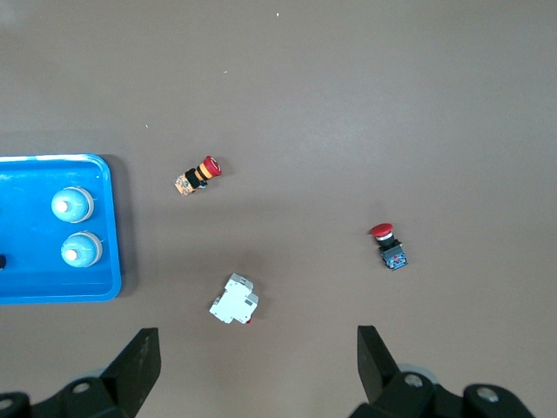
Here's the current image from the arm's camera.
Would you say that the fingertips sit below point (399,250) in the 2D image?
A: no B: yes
B
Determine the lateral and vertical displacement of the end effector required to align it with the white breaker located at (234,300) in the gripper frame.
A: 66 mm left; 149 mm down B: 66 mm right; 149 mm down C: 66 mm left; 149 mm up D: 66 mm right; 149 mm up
A
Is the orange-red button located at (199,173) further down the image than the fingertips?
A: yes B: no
B
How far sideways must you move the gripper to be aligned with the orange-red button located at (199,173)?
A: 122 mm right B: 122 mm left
B
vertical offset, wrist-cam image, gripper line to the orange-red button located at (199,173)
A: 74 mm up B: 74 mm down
A
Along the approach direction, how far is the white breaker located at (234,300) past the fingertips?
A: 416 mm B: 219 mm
A
